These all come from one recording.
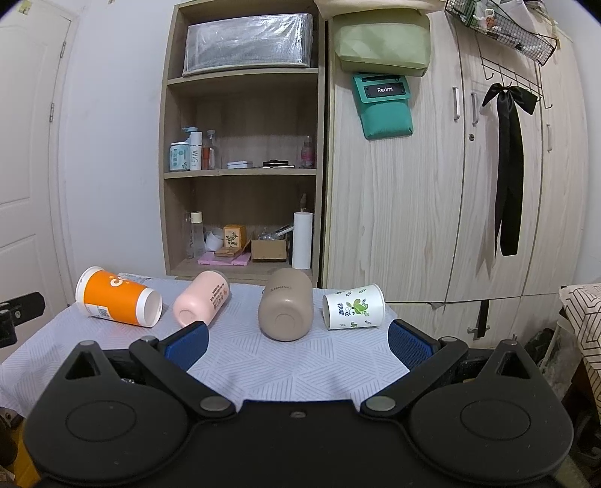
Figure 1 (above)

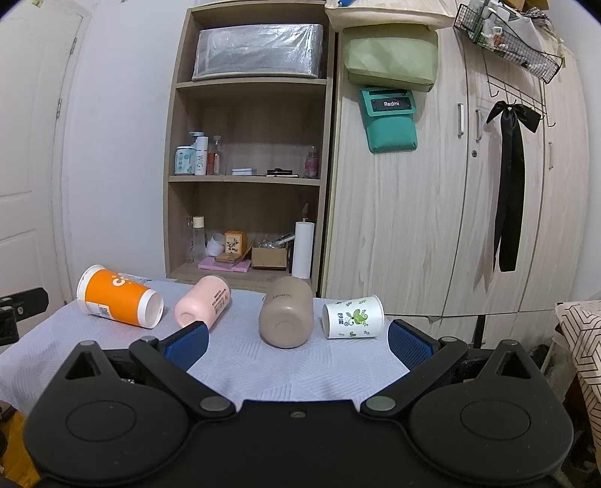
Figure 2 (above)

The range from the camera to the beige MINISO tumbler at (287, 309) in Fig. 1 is 35.0 cm.
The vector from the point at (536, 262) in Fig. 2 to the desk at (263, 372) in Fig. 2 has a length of 101.3 cm.
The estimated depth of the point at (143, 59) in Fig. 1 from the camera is 89.7 cm.
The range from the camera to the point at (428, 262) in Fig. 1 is 74.5 cm.
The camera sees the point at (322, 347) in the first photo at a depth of 36.2 cm.
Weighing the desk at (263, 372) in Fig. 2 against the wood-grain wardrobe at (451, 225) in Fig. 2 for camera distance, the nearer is the desk.
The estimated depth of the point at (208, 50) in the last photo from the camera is 62.6 cm.
